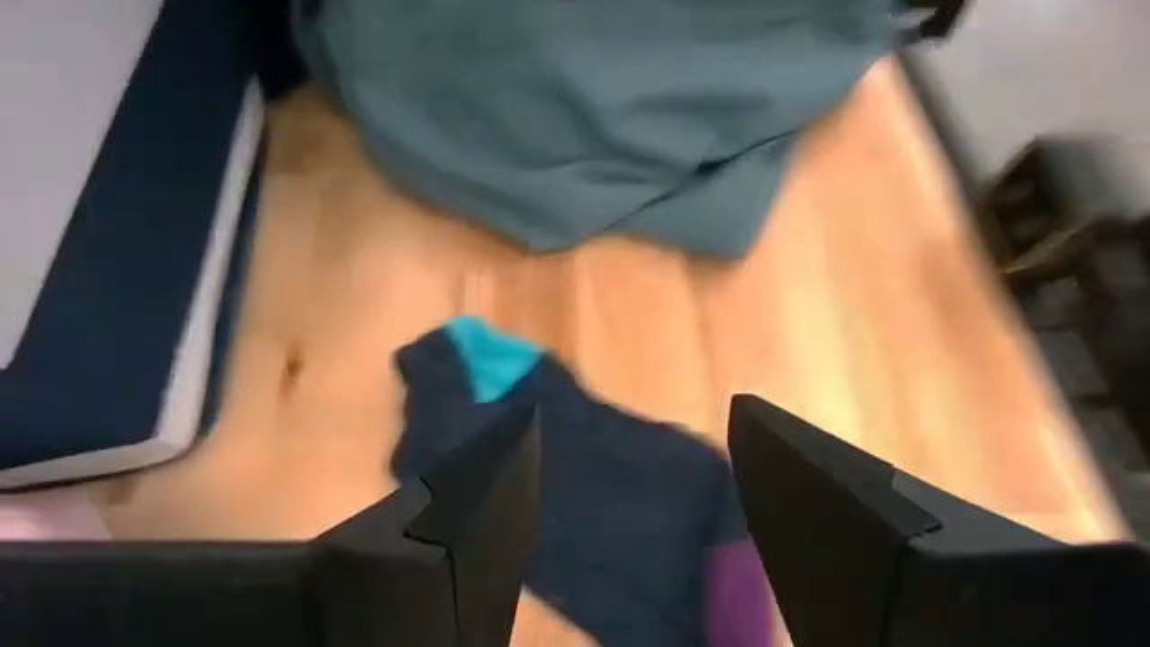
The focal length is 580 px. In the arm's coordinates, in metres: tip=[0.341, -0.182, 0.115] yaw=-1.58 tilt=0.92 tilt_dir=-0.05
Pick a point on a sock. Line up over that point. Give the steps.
Sock: pixel (593, 486)
Going straight down, the gripper lands at: (594, 554)
Offset right in the picture ~ 0.001 m
Offset up in the picture ~ 0.024 m
Picture right, in the arm's axes = (cos(yaw), sin(yaw)) = (cos(-1.58), sin(-1.58)) = (-0.009, -1.000)
Picture up, in the arm's axes = (-sin(yaw), cos(yaw)) = (1.000, -0.009)
Move = offset right * picture right + offset up * picture up = 0.001 * (-0.009, -1.000) + 0.024 * (1.000, -0.009) = (0.024, -0.001) m
Target = tip + move = (0.341, -0.182) + (0.024, -0.001) = (0.365, -0.183) m
Length of the move = sqrt(0.024**2 + (-0.001)**2) = 0.024 m
Lined up to begin with (within 0.02 m)? 0.024 >= 0.02, so no
